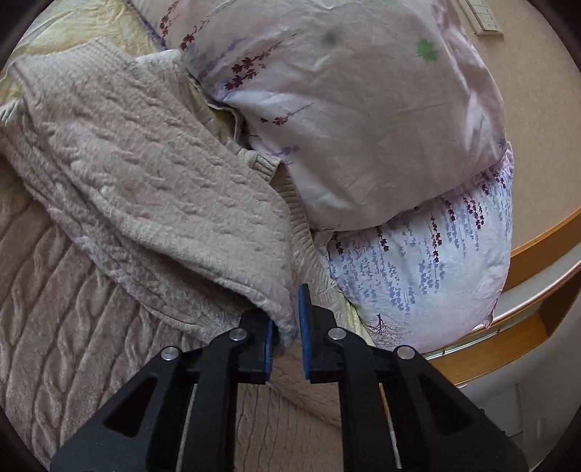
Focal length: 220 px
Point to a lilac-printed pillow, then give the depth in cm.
[429, 275], 30 centimetres
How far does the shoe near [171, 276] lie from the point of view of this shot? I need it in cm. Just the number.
no shoe in view
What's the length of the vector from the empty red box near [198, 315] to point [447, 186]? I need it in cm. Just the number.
empty red box not found
